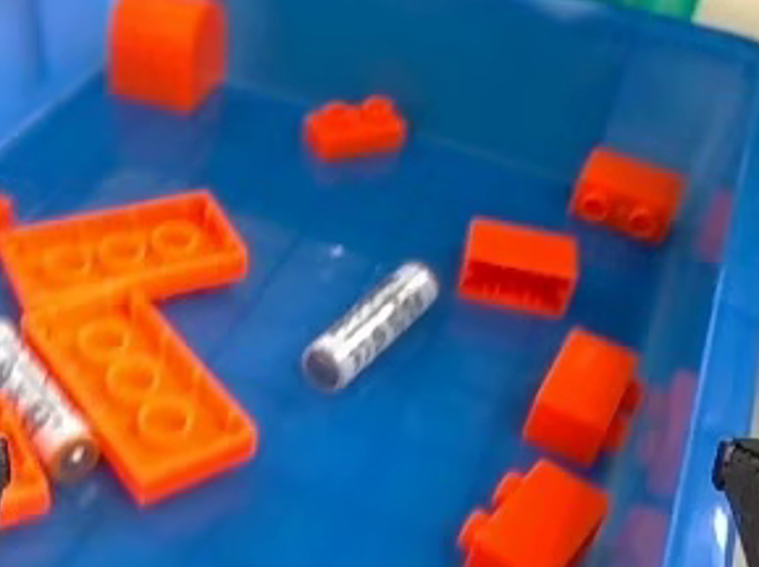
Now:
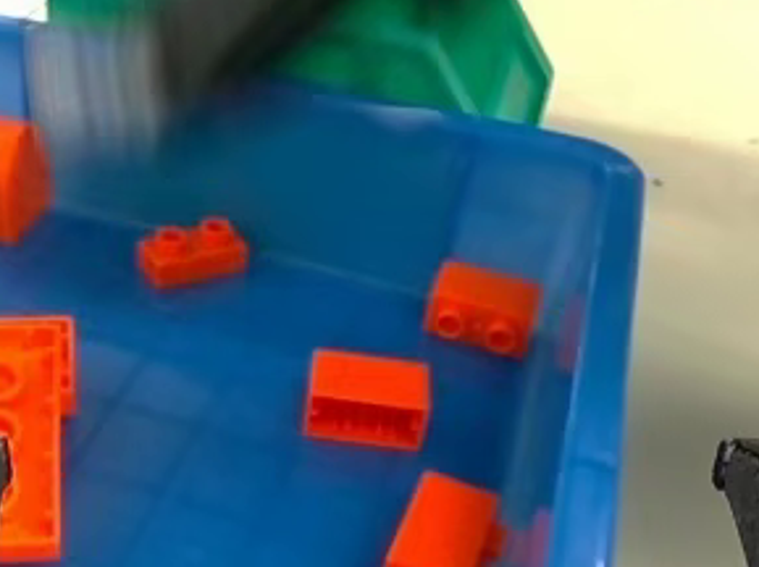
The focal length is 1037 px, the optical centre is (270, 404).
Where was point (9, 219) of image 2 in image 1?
[187, 89]
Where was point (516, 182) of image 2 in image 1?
[670, 75]
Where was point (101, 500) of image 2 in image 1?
[276, 337]
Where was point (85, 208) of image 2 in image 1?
[254, 84]
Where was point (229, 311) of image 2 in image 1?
[389, 183]
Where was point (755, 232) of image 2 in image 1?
out of view
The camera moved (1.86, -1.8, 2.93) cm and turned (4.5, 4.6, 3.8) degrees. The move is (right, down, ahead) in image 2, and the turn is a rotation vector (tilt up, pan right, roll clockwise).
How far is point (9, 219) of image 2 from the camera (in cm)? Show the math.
Same point in image 1: (187, 89)
Lens distortion: small
Without the rotation = (187, 89) rotated by (-4.5, -4.6, -3.8) degrees = (87, 182)
Shift in x = 87 - 9 = 78 px
Pixels from centre = 87 - 270 = -183 px
Depth = (focal length · move right - pixels from centre · move ahead) / shift = (1037 · 1.86 - (-183) · 2.93) / 78 = (1928.82 - (-536.19)) / 78 = 2465.01 / 78 = 31.6 cm
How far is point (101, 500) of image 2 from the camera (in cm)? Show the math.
Same point in image 1: (276, 337)
Lens distortion: small
Without the rotation = (276, 337) rotated by (-4.5, -4.6, -3.8) degrees = (191, 421)
Shift in x = 191 - 101 = 90 px
Pixels from centre = 191 - 270 = -79 px
Depth = (focal length · move right - pixels from centre · move ahead) / shift = (1037 · 1.86 - (-79) · 2.93) / 90 = (1928.82 - (-231.47)) / 90 = 2160.29 / 90 = 24.0 cm
